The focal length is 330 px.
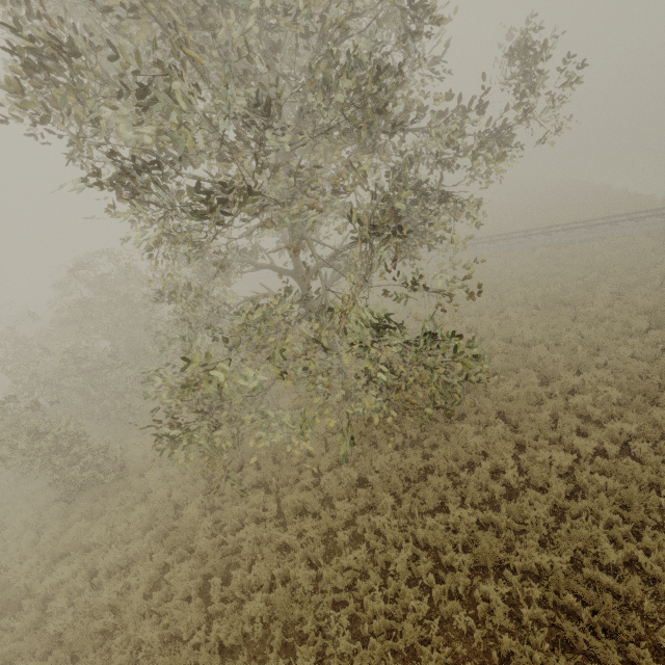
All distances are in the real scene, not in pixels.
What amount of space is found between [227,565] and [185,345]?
569 cm

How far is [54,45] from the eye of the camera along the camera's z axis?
3.33m

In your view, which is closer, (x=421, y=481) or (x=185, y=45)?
(x=185, y=45)

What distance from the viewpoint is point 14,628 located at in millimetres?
8398

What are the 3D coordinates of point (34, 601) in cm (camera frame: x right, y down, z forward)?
(-763, 689, 852)

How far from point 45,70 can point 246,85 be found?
270 centimetres

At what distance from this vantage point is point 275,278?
1374 inches

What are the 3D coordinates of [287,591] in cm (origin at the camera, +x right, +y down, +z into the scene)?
(-96, 550, 705)

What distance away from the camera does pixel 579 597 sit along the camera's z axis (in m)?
6.07

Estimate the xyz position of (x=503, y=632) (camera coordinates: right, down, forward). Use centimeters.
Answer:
(304, 534, 592)

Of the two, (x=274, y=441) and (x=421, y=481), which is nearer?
(x=274, y=441)

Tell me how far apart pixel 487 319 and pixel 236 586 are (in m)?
14.2

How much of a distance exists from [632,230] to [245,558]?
27218mm

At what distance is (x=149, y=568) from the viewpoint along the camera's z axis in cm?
855

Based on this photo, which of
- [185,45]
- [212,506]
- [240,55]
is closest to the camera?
[185,45]

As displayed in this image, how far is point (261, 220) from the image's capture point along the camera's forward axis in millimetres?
6215

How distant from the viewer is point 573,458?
8.56 metres

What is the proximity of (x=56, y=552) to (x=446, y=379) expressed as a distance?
40.6 ft

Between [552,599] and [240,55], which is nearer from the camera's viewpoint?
[240,55]

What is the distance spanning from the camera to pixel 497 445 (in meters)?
8.74

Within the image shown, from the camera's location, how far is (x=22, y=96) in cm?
388

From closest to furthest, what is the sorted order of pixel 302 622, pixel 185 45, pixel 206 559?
pixel 185 45
pixel 302 622
pixel 206 559
